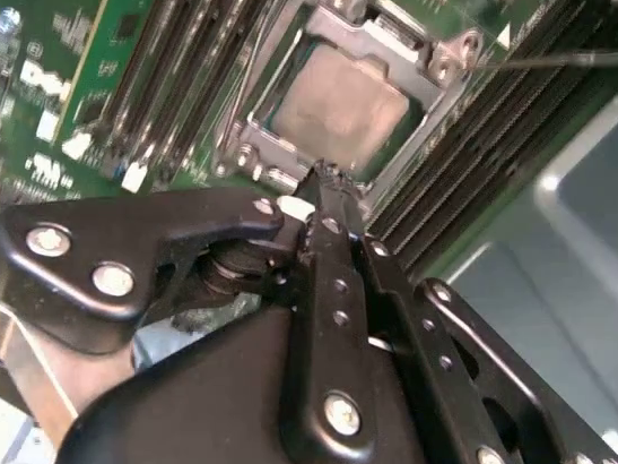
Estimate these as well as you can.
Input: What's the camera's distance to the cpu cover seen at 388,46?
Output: 16.1cm
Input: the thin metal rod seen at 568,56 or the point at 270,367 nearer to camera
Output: The point at 270,367
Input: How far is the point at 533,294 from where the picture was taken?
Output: 17.4cm
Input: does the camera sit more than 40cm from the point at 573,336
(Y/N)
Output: N
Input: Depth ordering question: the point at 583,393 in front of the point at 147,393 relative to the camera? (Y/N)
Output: N
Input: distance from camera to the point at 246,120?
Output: 17.6cm
